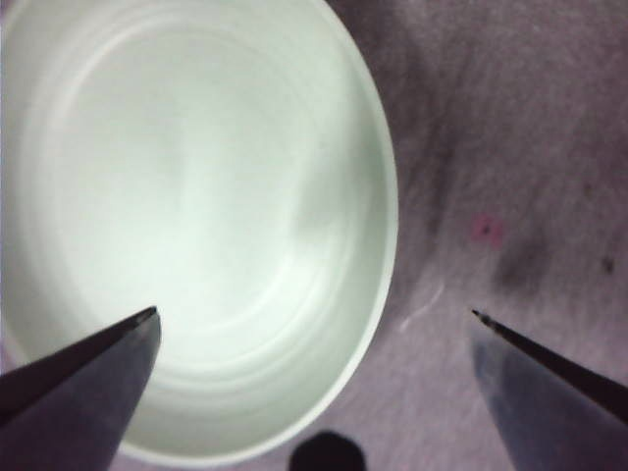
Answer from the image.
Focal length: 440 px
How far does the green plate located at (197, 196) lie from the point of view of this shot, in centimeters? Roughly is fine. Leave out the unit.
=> 19
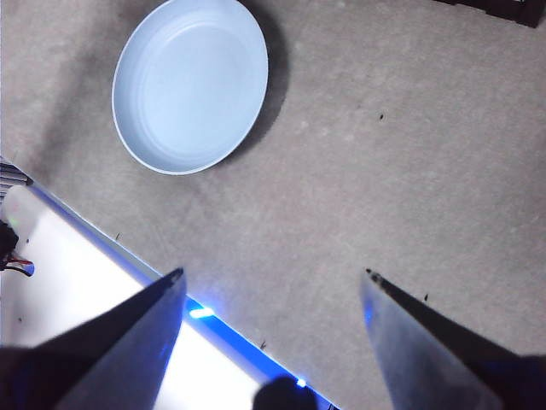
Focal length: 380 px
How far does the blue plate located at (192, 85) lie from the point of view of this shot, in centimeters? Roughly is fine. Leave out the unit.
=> 44
